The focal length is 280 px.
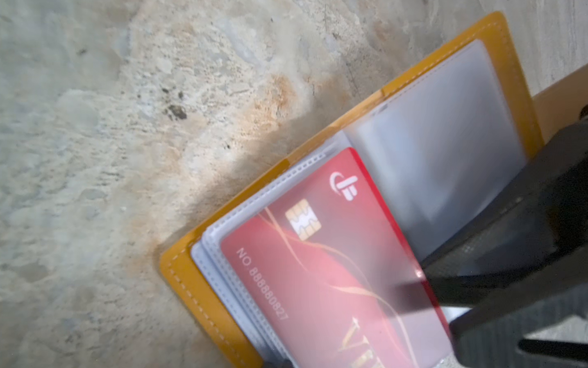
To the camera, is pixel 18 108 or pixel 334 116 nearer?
pixel 18 108

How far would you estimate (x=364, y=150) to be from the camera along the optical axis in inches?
4.21

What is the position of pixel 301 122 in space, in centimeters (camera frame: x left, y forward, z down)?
(-0.2, 12.3, -2.4)

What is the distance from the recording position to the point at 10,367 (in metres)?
0.059

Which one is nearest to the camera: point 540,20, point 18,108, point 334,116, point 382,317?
point 18,108

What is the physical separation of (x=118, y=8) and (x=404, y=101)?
0.103m

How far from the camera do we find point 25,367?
0.060m

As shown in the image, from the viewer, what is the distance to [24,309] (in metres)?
0.063

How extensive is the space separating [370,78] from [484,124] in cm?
5.8

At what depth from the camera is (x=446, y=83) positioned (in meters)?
0.118

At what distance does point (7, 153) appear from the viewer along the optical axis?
0.224 ft

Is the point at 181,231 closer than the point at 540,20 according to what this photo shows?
Yes

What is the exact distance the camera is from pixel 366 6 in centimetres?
16.2

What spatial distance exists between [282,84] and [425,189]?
0.071 metres

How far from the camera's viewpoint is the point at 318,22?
14.0 centimetres

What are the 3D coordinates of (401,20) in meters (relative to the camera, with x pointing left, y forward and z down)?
(-0.062, 0.178, -0.088)

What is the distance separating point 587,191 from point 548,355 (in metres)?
0.054

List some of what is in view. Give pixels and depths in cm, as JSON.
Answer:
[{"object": "yellow card holder", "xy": [194, 293], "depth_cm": 8.2}, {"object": "red credit card", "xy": [321, 275], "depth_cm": 8.9}]
